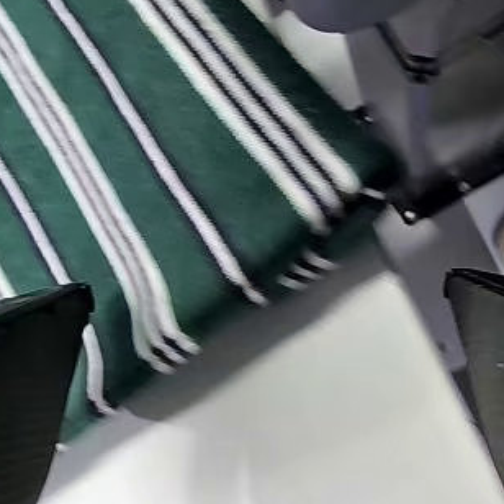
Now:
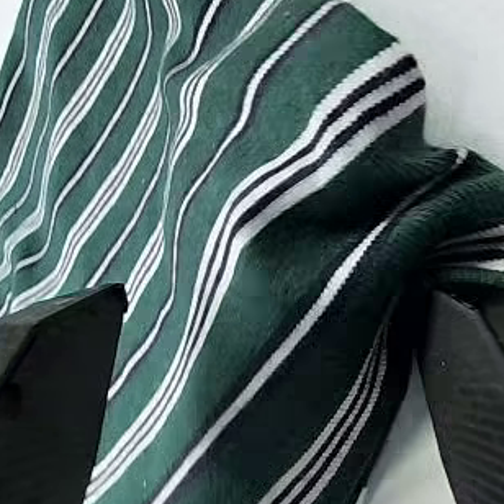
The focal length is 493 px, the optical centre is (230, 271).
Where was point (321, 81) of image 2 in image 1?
moved
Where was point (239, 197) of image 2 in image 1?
moved
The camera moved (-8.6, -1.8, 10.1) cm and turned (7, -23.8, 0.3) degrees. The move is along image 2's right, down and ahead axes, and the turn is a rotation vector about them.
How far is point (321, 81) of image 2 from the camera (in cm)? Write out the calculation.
Same point in image 1: it moved, so can't triangulate
Depth by eye ≈ 9.6 cm
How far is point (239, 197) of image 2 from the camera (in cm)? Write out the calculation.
Same point in image 1: it moved, so can't triangulate
Depth by eye ≈ 10.0 cm
